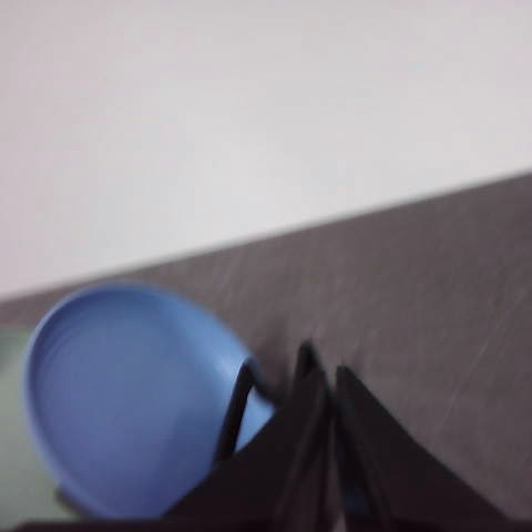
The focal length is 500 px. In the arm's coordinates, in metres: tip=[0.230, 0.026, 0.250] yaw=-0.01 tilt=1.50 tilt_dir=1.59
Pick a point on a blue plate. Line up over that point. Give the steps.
Blue plate: at (132, 392)
Where the gripper would land: below the picture
Offset right in the picture: about -0.190 m
Offset up in the picture: about 0.190 m
Picture right, in the arm's axes = (cos(yaw), sin(yaw)) = (cos(-0.01), sin(-0.01)) = (1.000, -0.010)
Picture up, in the arm's axes = (-sin(yaw), cos(yaw)) = (0.010, 1.000)
Move = offset right * picture right + offset up * picture up = -0.190 * (1.000, -0.010) + 0.190 * (0.010, 1.000) = (-0.188, 0.192) m
New position = tip + move = (0.230, 0.026) + (-0.188, 0.192) = (0.042, 0.218) m
Length of the move = sqrt((-0.188)^2 + 0.192^2) = 0.269 m
Lined up before moving (within 0.02 m)? 0.269 >= 0.02, so no
